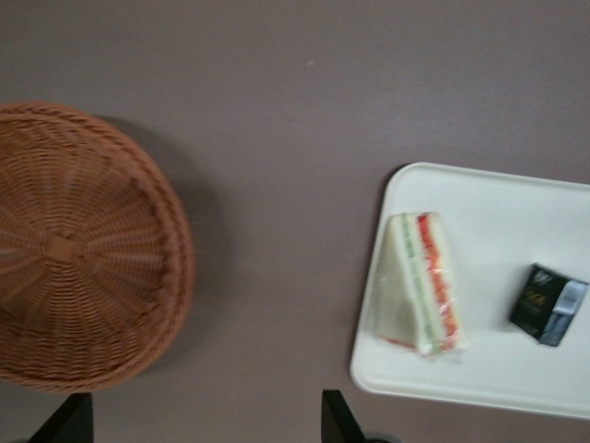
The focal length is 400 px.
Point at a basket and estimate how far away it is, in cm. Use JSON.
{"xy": [64, 268], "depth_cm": 43.2}
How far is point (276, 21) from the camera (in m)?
0.388
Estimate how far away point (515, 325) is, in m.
0.433
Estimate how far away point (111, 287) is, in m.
0.435
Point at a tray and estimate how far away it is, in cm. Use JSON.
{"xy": [506, 222], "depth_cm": 42.4}
